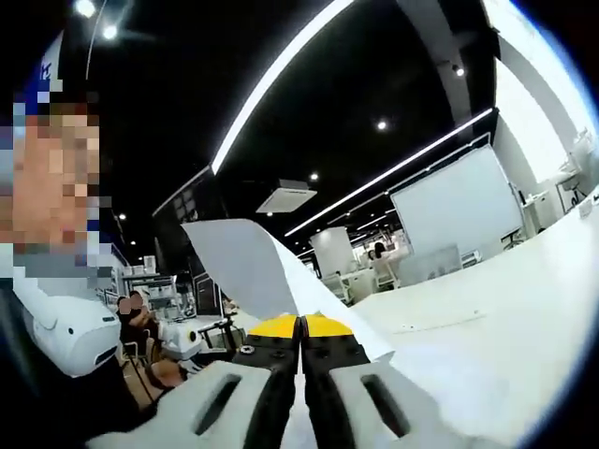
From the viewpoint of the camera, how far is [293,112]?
2.35 meters

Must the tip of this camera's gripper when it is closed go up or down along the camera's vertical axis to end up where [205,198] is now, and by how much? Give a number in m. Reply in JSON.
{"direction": "up", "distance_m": 0.189}

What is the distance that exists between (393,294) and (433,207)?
2.122 feet

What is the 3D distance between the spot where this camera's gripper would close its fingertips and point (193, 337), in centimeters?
34.9

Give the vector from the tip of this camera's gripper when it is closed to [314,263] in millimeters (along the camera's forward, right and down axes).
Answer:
(5689, 401, 1022)

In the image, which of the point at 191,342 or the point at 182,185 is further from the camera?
the point at 182,185

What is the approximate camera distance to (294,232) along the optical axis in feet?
18.69

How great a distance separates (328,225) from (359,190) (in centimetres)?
167.0

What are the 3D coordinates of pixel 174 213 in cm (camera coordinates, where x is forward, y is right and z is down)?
(91.7, -68.5, -7.4)

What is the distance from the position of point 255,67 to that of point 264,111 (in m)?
0.69

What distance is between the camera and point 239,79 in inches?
63.73

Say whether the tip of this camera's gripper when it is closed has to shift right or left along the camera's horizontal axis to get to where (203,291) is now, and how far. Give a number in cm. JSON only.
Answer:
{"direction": "left", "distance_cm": 50.4}

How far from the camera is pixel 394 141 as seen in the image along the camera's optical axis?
3.34 m

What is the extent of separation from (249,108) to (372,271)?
342.0 centimetres

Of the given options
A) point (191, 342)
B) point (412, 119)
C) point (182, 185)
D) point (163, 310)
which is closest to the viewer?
point (191, 342)

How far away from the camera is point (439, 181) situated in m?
1.06

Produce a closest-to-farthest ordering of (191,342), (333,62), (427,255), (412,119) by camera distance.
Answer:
1. (191,342)
2. (427,255)
3. (333,62)
4. (412,119)

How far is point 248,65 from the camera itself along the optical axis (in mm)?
1497

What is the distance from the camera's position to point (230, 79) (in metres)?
1.58

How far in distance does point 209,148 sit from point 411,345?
293.8 centimetres

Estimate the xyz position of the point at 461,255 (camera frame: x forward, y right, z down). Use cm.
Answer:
(95.5, 105.4, 18.6)

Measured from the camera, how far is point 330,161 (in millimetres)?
3620

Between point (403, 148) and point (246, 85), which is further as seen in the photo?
point (403, 148)

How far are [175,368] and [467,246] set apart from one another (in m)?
1.51

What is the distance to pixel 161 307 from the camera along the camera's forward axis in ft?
11.47

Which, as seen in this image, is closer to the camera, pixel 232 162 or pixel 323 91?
pixel 323 91

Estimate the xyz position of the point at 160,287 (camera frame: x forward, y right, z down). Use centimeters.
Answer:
(372.0, -337.2, 145.9)
